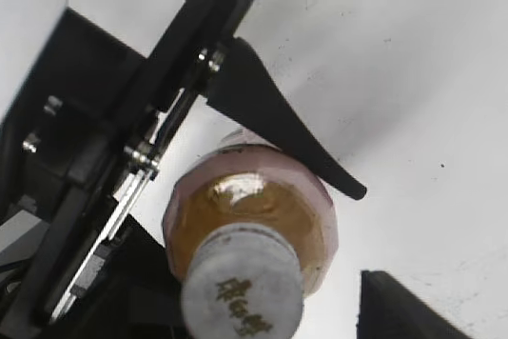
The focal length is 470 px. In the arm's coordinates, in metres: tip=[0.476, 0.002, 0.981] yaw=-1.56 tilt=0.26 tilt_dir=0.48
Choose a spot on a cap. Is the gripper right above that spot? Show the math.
Cap: at (242, 290)
Where the gripper would land: (246, 308)
Error right in the image ~ 0.000 m
Error up in the image ~ 0.008 m
Image right, in the arm's axes = (cos(yaw), sin(yaw)) = (cos(-1.56), sin(-1.56)) = (0.011, -1.000)
Image up, in the arm's axes = (-sin(yaw), cos(yaw)) = (1.000, 0.011)
Move = error right * image right + error up * image up = 0.000 * (0.011, -1.000) + 0.008 * (1.000, 0.011) = (0.008, 0.000) m
Target = tip + move = (0.476, 0.002) + (0.008, 0.000) = (0.484, 0.002) m
Length of the move = sqrt(0.008**2 + 0.000**2) = 0.008 m
Lined up (within 0.02 m)? 0.008 < 0.02, so yes
